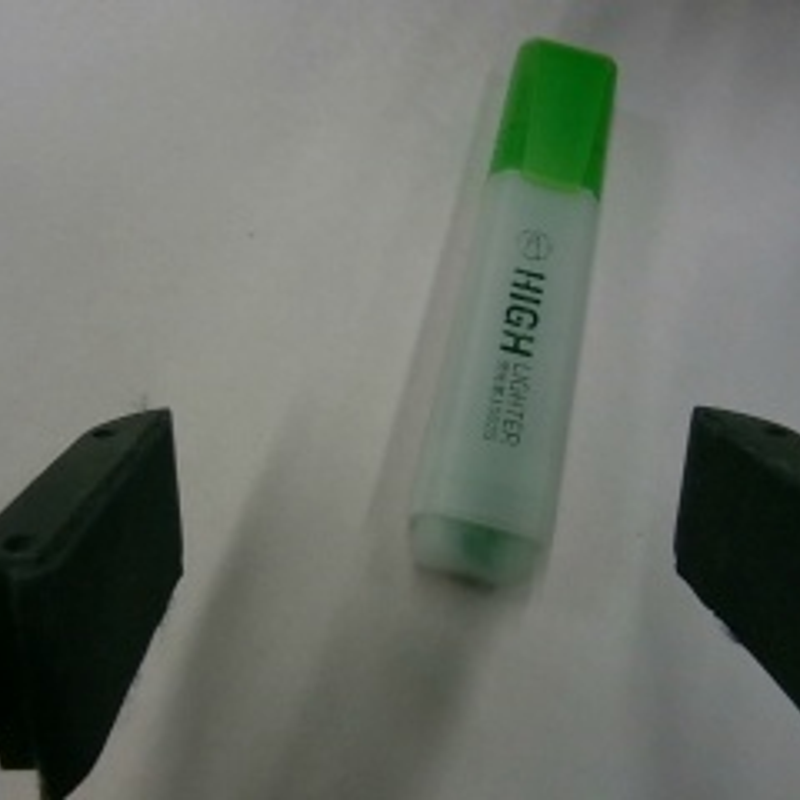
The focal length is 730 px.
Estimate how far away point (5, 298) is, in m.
0.144
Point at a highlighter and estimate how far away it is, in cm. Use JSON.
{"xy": [498, 428], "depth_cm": 12.9}
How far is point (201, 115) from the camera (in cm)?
16.4
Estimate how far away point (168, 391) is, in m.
0.140
